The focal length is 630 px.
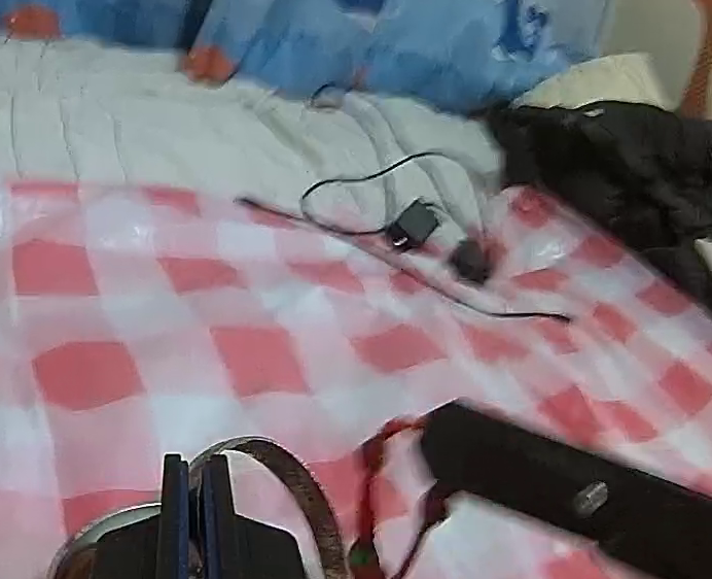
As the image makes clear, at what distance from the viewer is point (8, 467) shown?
24.2cm

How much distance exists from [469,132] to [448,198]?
0.827 ft

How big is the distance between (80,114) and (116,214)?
227mm

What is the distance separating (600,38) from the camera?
4.379ft

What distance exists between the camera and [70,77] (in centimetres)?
68.2

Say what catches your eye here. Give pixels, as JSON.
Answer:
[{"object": "bangle", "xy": [307, 499]}]

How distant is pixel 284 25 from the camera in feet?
2.775

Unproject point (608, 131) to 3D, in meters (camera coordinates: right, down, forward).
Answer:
(0.351, -0.208, 0.793)

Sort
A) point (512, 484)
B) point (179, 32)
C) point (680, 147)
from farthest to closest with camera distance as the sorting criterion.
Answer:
point (179, 32) → point (680, 147) → point (512, 484)

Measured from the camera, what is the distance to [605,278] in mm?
706

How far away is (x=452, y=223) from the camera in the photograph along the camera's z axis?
0.785 metres

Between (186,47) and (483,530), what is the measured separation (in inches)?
32.59

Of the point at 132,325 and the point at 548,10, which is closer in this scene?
the point at 132,325

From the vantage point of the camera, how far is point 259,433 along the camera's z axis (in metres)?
0.335

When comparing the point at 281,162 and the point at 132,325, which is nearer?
the point at 132,325

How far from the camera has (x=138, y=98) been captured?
2.315 ft

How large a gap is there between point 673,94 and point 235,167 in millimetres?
1290

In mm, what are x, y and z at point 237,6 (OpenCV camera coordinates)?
(-145, -389, 802)
